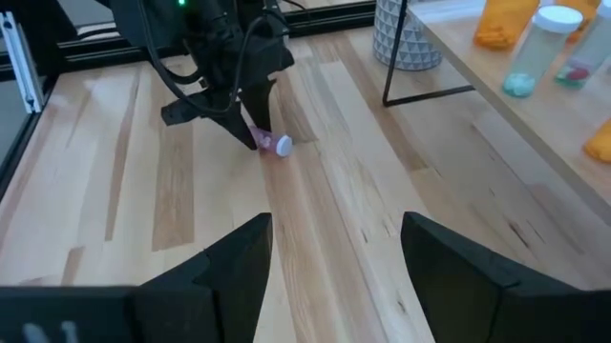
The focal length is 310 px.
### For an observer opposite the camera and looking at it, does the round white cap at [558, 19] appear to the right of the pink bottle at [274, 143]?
no

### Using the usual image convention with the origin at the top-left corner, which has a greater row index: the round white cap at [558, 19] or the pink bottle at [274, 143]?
the pink bottle

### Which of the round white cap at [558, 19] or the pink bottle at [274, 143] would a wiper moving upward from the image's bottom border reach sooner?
the pink bottle

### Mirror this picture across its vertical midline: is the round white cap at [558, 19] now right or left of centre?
left

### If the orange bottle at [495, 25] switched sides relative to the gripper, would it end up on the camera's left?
yes

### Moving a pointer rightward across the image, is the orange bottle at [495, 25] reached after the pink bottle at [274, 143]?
yes

